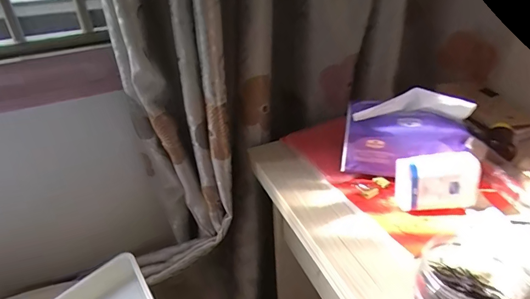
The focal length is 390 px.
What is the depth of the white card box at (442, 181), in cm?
46.8
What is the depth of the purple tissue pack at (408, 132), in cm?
50.2
